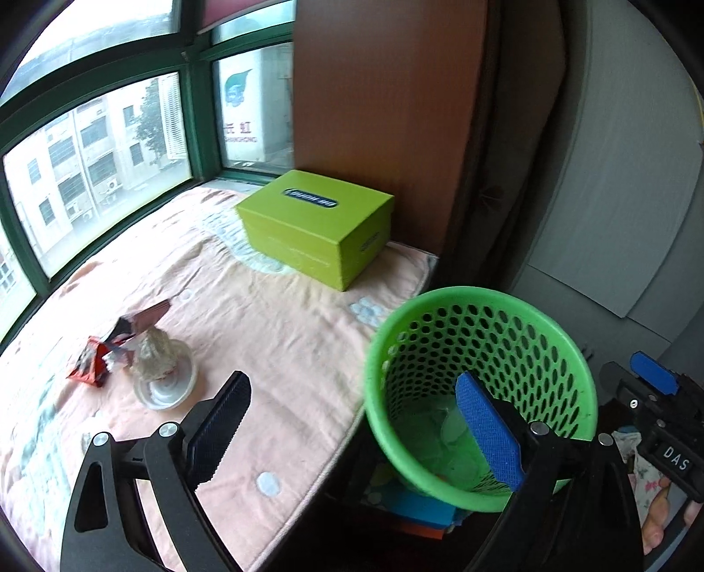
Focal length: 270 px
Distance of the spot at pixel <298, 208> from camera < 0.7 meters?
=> yes
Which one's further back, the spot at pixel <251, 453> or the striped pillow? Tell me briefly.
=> I can't spot any striped pillow.
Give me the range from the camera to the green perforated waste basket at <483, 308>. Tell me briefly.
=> About 0.336 meters from the camera.
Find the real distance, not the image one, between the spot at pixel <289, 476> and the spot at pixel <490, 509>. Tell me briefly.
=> My estimate is 0.177 meters.
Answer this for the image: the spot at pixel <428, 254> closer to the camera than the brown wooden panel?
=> no
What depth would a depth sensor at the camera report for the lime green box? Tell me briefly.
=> Roughly 0.330 meters from the viewpoint.
